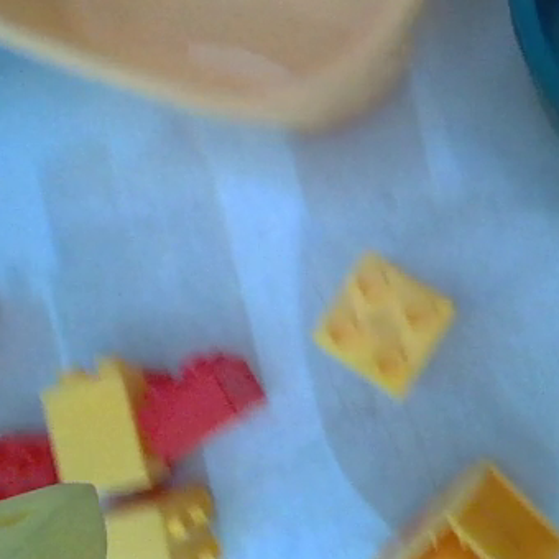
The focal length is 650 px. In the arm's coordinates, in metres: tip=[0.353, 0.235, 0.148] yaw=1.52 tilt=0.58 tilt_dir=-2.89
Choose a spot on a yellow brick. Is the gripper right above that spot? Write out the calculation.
Yellow brick: pixel (92, 410)
Going straight down, the gripper lands at: (410, 410)
Error right in the picture ≈ -0.103 m
Error up in the picture ≈ 0.002 m
Picture right, in the arm's axes = (cos(yaw), sin(yaw)) = (cos(1.52), sin(1.52)) = (0.051, 0.999)
Picture up, in the arm's axes = (-sin(yaw), cos(yaw)) = (-0.999, 0.051)
Move = error right * picture right + error up * picture up = -0.103 * (0.051, 0.999) + 0.002 * (-0.999, 0.051) = (-0.007, -0.103) m
New position = tip + move = (0.353, 0.235) + (-0.007, -0.103) = (0.346, 0.132) m
Length of the move = sqrt((-0.007)^2 + (-0.103)^2) = 0.103 m
Lined up (within 0.02 m)? 0.103 >= 0.02, so no
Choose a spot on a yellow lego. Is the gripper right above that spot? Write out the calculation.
Yellow lego: pixel (388, 323)
Going straight down, the gripper lands at: (410, 410)
Error right in the picture ≈ -0.002 m
Error up in the picture ≈ 0.029 m
Picture right, in the arm's axes = (cos(yaw), sin(yaw)) = (cos(1.52), sin(1.52)) = (0.051, 0.999)
Picture up, in the arm's axes = (-sin(yaw), cos(yaw)) = (-0.999, 0.051)
Move = error right * picture right + error up * picture up = -0.002 * (0.051, 0.999) + 0.029 * (-0.999, 0.051) = (-0.029, -0.001) m
New position = tip + move = (0.353, 0.235) + (-0.029, -0.001) = (0.324, 0.234) m
Length of the move = sqrt((-0.029)^2 + (-0.001)^2) = 0.029 m
Lined up (within 0.02 m)? 0.029 >= 0.02, so no
